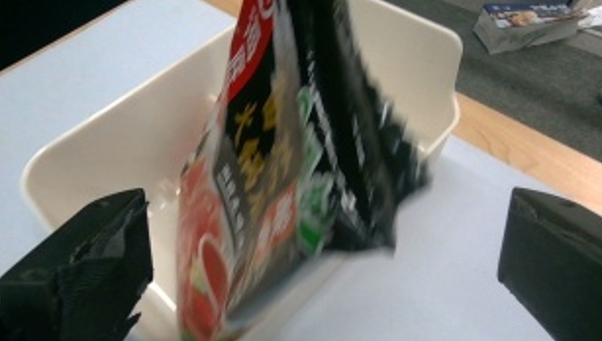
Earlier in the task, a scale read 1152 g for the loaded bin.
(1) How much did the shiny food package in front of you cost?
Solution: I can't tell what the package cost from this photo.
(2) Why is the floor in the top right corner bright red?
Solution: The floor in the top right corner is actually grey, not bright red.
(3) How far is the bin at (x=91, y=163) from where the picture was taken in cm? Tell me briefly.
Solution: The distance between the lens and the bin at (x=91, y=163) is 24.5 cm.
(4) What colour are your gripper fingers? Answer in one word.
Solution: Black
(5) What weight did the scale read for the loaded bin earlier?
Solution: The scale read 1152 g for the loaded bin.
